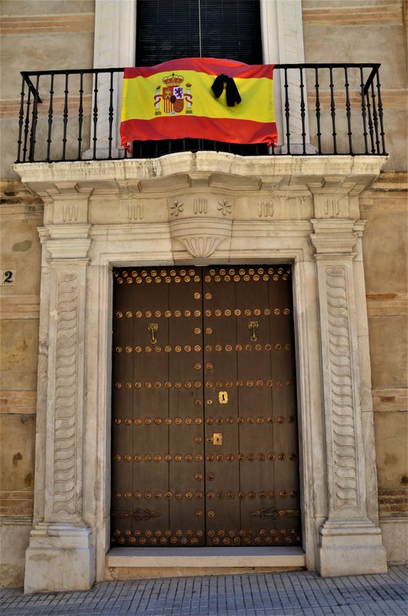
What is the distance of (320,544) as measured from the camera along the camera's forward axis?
455 centimetres

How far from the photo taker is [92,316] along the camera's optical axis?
5016 millimetres

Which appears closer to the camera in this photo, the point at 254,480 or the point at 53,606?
the point at 53,606

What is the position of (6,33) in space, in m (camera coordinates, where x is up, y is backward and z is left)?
(3.24, -5.84, 2.33)

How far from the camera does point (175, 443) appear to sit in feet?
16.7

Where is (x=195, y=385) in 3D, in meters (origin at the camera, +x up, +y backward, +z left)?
(-0.81, -5.18, 0.09)

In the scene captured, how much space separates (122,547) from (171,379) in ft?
5.66

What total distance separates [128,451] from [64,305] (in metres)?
1.64

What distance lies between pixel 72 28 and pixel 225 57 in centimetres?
182

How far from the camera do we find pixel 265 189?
5078 mm

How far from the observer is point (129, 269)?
5.40m

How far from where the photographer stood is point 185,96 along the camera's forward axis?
493 centimetres

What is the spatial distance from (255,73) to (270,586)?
4.92 meters

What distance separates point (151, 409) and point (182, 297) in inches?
48.4

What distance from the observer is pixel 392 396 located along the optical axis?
497cm

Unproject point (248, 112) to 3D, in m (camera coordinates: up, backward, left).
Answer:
(1.98, -5.01, -0.45)

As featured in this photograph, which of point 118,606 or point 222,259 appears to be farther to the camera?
point 222,259

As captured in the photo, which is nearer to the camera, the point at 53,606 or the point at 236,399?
the point at 53,606

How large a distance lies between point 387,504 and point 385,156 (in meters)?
3.39

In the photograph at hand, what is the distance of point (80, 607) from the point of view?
4156 mm

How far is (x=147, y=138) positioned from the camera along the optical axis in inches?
195
